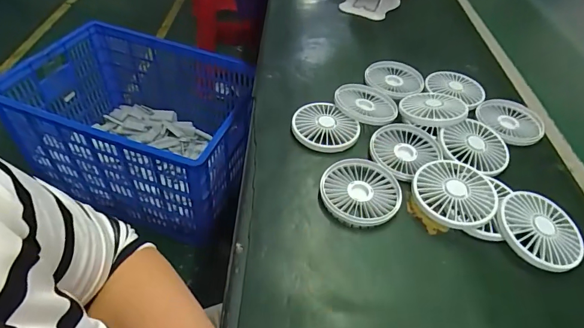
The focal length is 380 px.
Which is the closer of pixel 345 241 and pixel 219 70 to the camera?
pixel 345 241

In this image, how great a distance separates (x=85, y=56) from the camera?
119.8 centimetres

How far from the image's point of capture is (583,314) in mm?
343

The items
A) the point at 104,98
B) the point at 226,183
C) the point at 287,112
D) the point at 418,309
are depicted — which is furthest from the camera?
the point at 104,98

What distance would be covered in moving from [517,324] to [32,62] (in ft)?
3.926

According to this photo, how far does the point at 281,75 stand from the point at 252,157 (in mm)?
170

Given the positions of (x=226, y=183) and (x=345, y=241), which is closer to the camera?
(x=345, y=241)

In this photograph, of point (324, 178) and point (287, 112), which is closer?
point (324, 178)

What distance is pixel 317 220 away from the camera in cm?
40.4

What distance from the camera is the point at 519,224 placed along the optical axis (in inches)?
15.30

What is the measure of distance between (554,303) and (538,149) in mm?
238

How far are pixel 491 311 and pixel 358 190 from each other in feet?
0.563

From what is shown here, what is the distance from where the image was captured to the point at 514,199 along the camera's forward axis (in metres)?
0.410

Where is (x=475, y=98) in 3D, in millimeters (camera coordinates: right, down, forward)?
(274, -98, 561)

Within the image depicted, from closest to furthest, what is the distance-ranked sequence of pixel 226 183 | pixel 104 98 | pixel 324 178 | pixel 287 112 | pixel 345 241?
pixel 345 241 < pixel 324 178 < pixel 287 112 < pixel 226 183 < pixel 104 98

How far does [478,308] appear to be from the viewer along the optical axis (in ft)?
1.140

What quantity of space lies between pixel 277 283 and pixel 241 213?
0.314 feet

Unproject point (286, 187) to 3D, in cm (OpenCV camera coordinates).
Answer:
(-0.6, 2.7, 42.5)

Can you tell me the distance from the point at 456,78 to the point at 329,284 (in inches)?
16.41

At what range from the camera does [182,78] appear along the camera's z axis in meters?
1.300

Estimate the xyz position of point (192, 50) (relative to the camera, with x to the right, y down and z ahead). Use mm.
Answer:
(-307, -349, 1155)

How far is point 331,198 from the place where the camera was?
0.416m

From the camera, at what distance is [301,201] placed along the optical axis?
41.2cm
